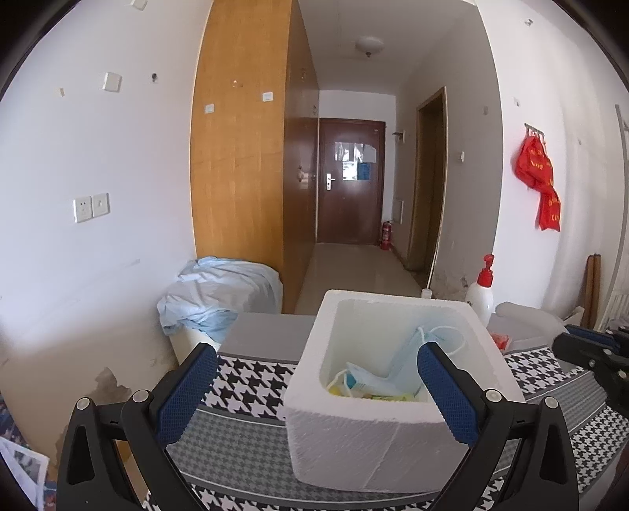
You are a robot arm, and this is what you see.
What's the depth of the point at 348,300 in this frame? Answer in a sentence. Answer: It's roughly 0.9 ft from the lens.
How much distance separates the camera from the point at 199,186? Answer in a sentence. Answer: I'd estimate 4.2 ft.
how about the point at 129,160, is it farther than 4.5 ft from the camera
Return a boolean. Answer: False
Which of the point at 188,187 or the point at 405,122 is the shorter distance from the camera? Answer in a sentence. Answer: The point at 188,187 is the nearer one.
